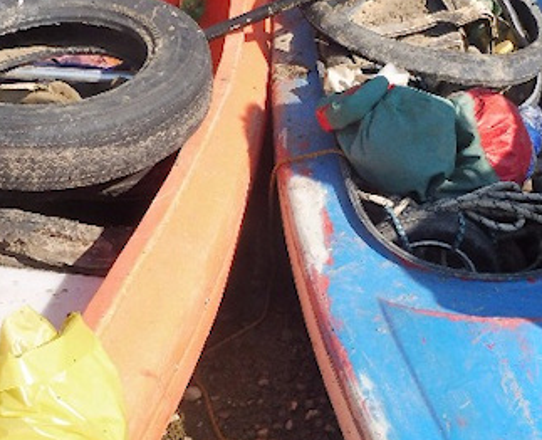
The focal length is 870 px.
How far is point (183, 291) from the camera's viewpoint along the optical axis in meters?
3.26

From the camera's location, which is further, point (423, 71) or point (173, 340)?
point (423, 71)

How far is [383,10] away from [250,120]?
1.01 meters

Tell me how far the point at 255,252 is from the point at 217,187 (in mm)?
965

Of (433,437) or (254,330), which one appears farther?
(254,330)

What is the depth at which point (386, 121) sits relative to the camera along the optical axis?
346cm

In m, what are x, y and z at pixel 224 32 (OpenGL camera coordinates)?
(-0.23, 0.90, -4.17)

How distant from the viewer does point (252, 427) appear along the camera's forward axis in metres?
3.76

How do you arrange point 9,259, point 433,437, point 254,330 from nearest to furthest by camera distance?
1. point 433,437
2. point 9,259
3. point 254,330

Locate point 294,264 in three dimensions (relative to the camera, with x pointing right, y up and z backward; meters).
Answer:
(0.09, -0.18, -3.56)

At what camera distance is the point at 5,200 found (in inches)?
139

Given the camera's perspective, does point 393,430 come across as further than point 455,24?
No

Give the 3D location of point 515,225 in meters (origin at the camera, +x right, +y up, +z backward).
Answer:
(0.93, -0.02, -3.35)

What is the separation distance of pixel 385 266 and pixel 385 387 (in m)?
0.50

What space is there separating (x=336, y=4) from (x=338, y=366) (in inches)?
84.3

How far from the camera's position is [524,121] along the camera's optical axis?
3.85 meters

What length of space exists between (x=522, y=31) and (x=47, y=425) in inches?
120

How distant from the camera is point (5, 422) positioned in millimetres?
2339

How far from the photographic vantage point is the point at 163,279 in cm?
319

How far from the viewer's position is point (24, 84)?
404 centimetres

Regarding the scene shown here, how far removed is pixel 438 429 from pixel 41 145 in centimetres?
169

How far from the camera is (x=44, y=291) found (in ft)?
10.2

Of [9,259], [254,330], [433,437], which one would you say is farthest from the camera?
[254,330]
